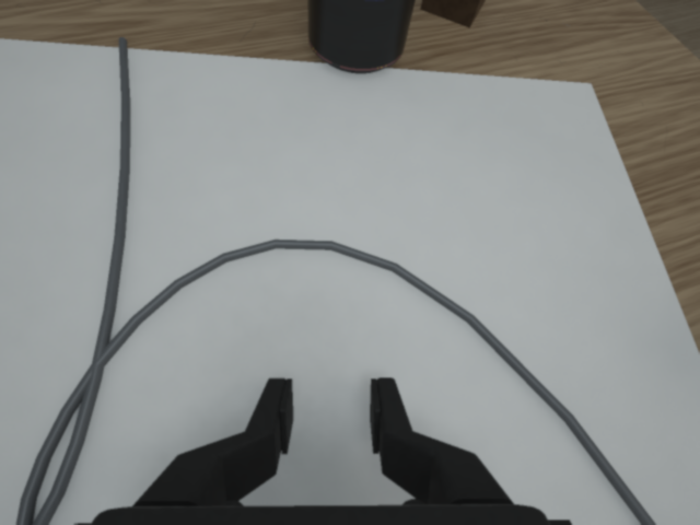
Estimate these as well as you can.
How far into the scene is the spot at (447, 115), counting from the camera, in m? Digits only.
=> 0.202
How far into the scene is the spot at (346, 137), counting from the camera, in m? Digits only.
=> 0.189
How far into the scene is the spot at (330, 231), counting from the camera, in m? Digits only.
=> 0.165
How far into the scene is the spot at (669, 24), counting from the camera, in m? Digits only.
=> 1.467
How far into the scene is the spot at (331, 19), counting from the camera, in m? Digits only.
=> 0.184
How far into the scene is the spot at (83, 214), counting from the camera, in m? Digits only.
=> 0.158
